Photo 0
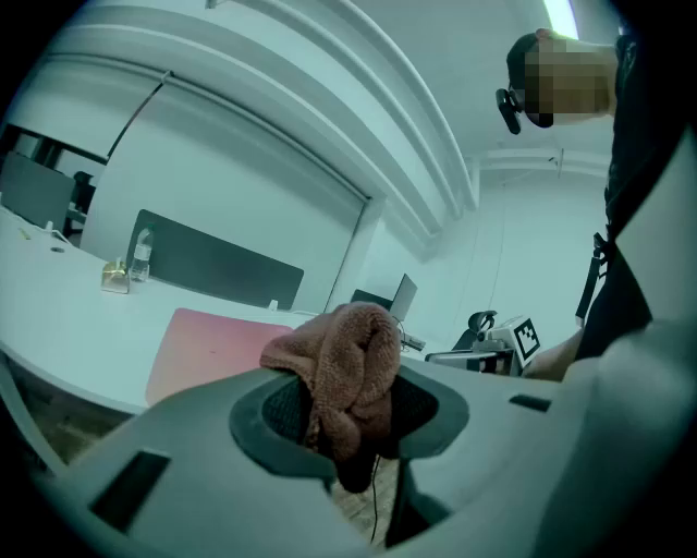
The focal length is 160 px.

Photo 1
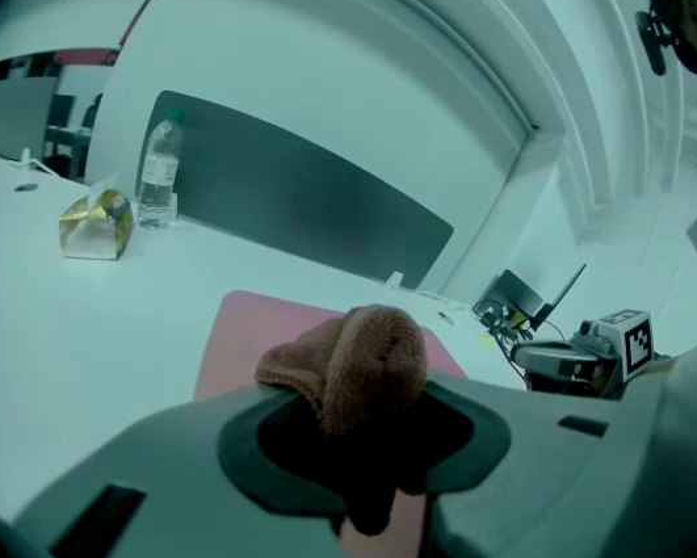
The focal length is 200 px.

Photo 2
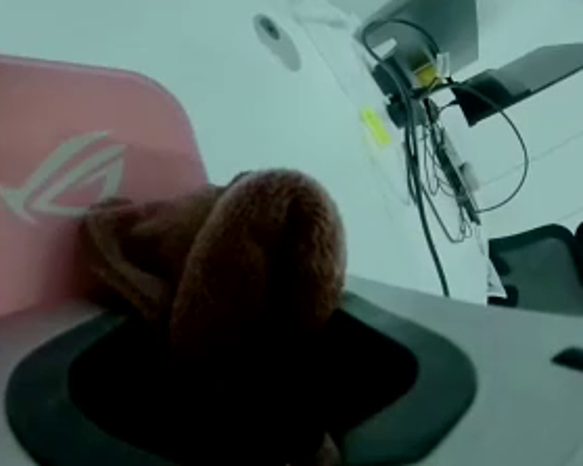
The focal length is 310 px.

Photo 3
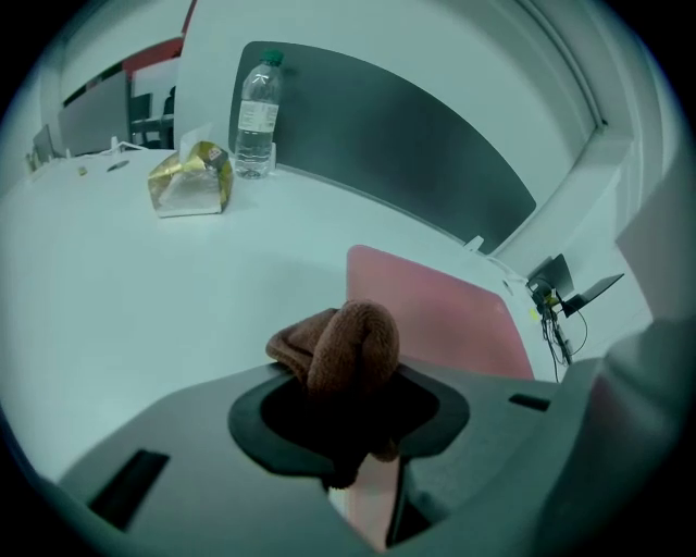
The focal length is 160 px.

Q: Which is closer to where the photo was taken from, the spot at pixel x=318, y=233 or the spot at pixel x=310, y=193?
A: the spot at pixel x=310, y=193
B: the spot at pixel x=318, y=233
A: B
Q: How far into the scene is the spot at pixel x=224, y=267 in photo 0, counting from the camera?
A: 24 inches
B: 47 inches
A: A
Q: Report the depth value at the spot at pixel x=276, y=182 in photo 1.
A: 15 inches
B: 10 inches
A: A
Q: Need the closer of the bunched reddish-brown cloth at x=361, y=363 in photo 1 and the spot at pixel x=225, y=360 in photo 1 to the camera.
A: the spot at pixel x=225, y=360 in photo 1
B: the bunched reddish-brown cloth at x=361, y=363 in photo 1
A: B
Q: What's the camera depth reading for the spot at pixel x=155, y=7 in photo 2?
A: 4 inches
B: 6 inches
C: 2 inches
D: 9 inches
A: B
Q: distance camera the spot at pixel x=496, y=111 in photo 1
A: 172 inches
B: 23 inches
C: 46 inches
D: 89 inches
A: B
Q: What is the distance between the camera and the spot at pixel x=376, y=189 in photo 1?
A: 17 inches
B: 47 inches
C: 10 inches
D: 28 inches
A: A
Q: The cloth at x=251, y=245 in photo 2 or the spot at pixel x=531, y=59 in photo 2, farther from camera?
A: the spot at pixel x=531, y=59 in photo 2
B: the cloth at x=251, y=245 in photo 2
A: A
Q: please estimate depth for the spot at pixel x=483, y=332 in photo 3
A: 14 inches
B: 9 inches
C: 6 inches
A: B
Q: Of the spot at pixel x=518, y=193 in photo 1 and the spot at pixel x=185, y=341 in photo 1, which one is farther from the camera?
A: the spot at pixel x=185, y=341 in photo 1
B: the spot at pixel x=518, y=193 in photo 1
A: B
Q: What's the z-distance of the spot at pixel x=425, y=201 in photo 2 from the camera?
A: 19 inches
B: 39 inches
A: A
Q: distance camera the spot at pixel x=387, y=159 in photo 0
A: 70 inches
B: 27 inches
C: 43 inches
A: C
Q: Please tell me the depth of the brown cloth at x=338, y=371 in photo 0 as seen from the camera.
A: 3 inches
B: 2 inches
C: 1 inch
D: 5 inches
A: A
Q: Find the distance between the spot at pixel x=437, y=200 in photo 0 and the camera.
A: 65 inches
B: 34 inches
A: A
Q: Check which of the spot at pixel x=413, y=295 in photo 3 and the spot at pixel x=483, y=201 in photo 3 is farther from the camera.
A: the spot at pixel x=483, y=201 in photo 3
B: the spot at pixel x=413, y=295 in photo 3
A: A
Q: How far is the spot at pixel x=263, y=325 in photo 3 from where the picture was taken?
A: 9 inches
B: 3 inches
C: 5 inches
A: C
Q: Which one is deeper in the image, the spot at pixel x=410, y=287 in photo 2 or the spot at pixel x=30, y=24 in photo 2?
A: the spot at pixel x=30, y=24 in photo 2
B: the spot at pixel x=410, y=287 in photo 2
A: B
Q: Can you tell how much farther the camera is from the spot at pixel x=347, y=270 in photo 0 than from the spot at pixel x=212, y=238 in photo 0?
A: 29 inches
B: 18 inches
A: A
